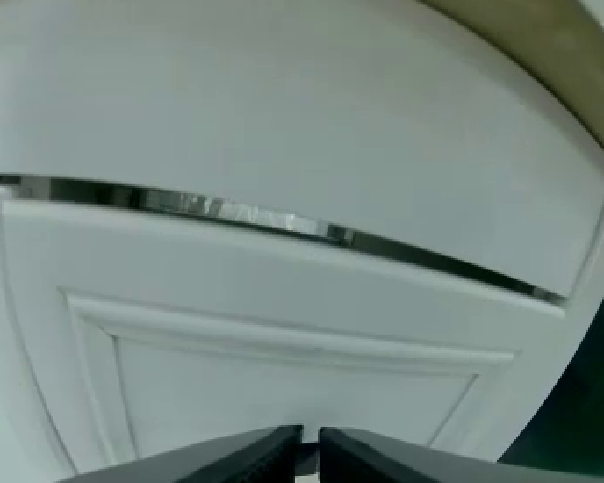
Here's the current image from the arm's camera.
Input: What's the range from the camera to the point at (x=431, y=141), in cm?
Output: 10.9 centimetres
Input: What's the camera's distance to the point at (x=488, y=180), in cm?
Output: 11.3 centimetres
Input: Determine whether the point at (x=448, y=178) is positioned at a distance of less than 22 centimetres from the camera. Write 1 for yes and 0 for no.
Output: 1
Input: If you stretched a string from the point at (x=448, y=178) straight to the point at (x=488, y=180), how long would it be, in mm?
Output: 24 millimetres
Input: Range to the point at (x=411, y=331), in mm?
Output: 114 millimetres
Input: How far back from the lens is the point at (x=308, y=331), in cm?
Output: 11.0 centimetres
